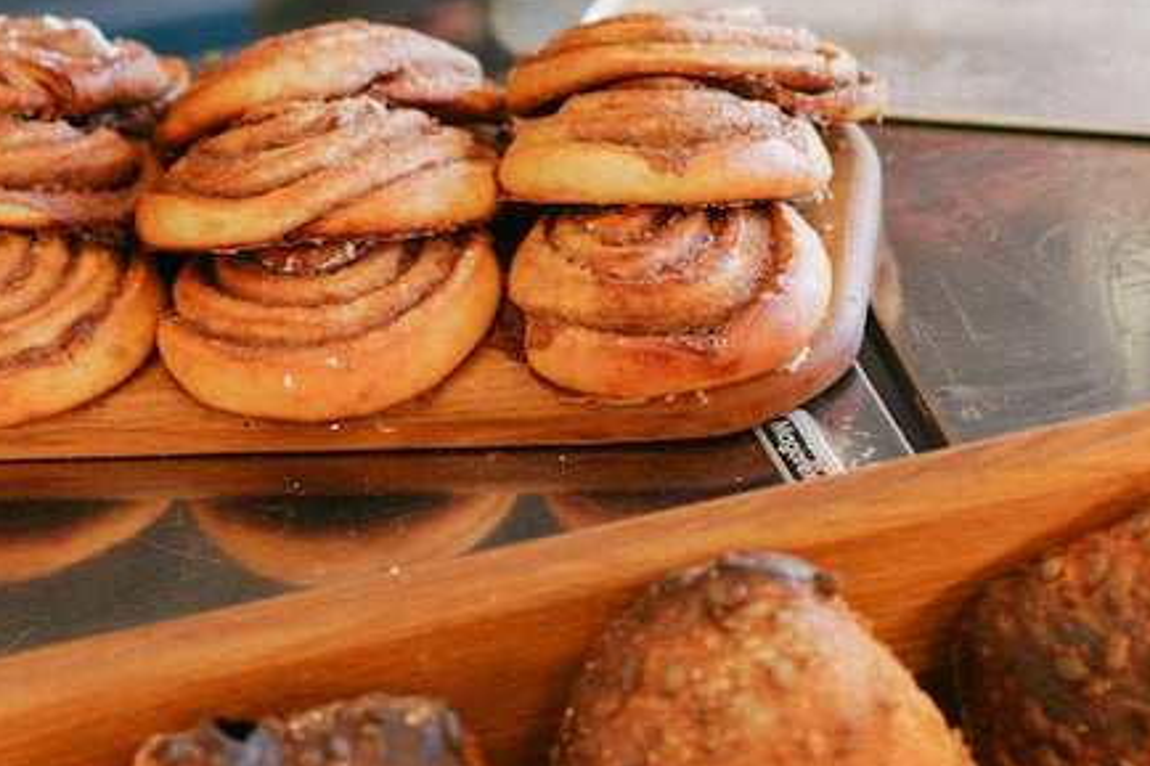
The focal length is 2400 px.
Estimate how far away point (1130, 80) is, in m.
0.776
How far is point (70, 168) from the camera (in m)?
0.665
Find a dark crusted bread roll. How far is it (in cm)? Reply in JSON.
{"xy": [772, 727], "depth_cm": 49.6}
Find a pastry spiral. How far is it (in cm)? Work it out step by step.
Location: (700, 56)
Edges: (518, 59), (883, 86)
Apparent size = √((883 − 518)² + (86 − 59)²) = 366 px
Physical size ≈ 10.2 cm
Depth = focal length × physical size / apparent size = 2400 × 10.2 / 366 = 66.9 cm
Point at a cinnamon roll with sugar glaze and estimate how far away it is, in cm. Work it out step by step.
Location: (321, 178)
Edges: (141, 197), (496, 160)
Apparent size = √((496 − 141)² + (197 − 160)²) = 357 px
Physical size ≈ 9.5 cm
Depth = focal length × physical size / apparent size = 2400 × 9.5 / 357 = 63.9 cm
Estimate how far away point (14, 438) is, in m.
0.655
